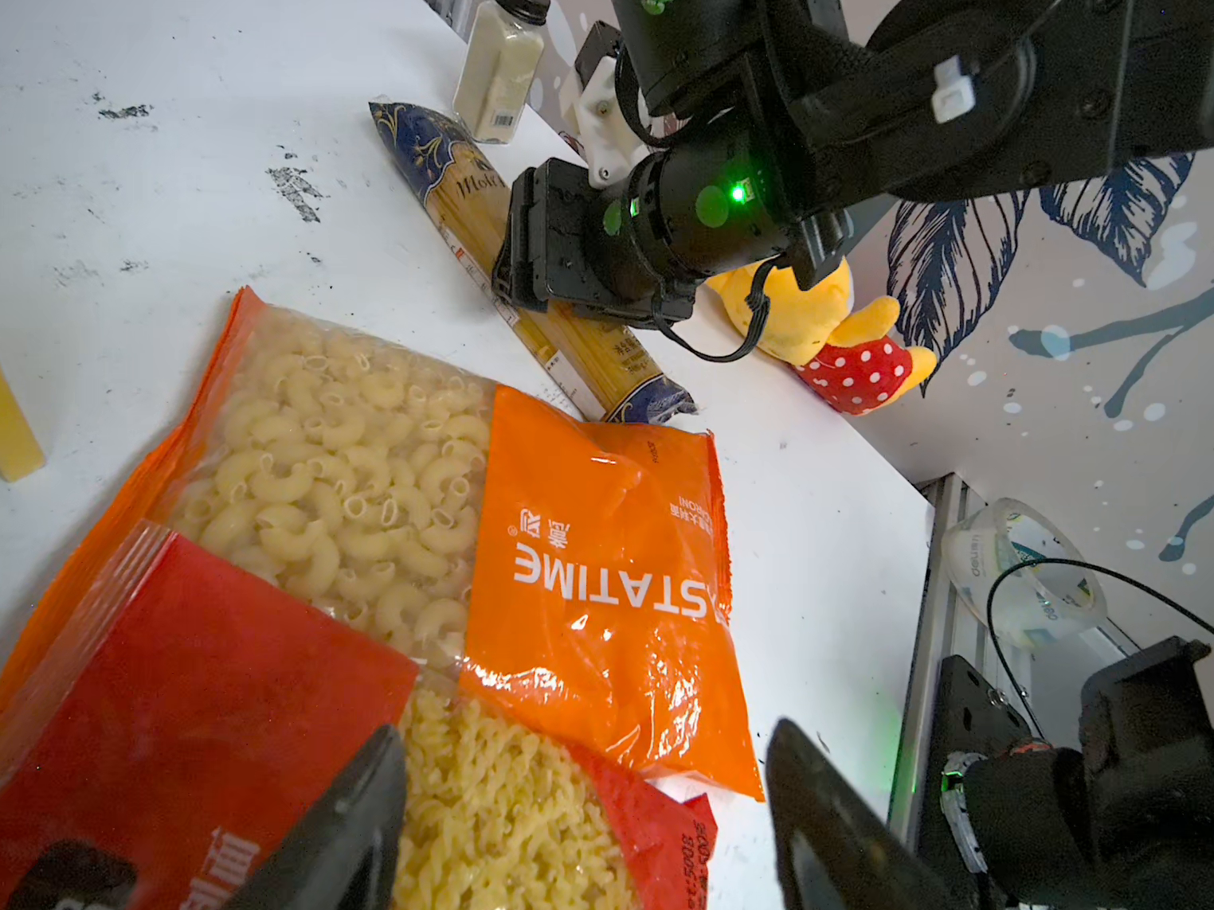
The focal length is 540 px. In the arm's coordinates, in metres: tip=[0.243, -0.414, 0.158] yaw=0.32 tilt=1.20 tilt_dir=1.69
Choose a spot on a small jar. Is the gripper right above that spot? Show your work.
Small jar: at (503, 56)
Where the gripper would land: (445, 808)
Error right in the image ≈ -0.035 m (measured in the arm's xy plane; from this camera angle, the point appears right of the landing spot)
Error up in the image ≈ 0.440 m
Image right, in the arm's axes = (cos(yaw), sin(yaw)) = (cos(0.32), sin(0.32)) = (0.949, 0.315)
Image up, in the arm's axes = (-sin(yaw), cos(yaw)) = (-0.315, 0.949)
Move = error right × image right + error up × image up = -0.035 × (0.949, 0.315) + 0.440 × (-0.315, 0.949) = (-0.172, 0.407) m
New position = tip + move = (0.243, -0.414) + (-0.172, 0.407) = (0.071, -0.007) m
Length of the move = √((-0.172)² + 0.407²) = 0.442 m
Lined up (within 0.02 m)? 0.442 ≥ 0.02, so no
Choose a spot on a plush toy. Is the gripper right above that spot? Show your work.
Plush toy: at (838, 347)
Where the gripper would land: (445, 808)
Error right in the image ≈ 0.281 m
Error up in the image ≈ 0.317 m
Image right, in the arm's axes = (cos(yaw), sin(yaw)) = (cos(0.32), sin(0.32)) = (0.949, 0.315)
Image up, in the arm's axes = (-sin(yaw), cos(yaw)) = (-0.315, 0.949)
Move = error right × image right + error up × image up = 0.281 × (0.949, 0.315) + 0.317 × (-0.315, 0.949) = (0.167, 0.389) m
New position = tip + move = (0.243, -0.414) + (0.167, 0.389) = (0.410, -0.025) m
Length of the move = √(0.167² + 0.389²) = 0.423 m
Lined up (within 0.02 m)? 0.423 ≥ 0.02, so no
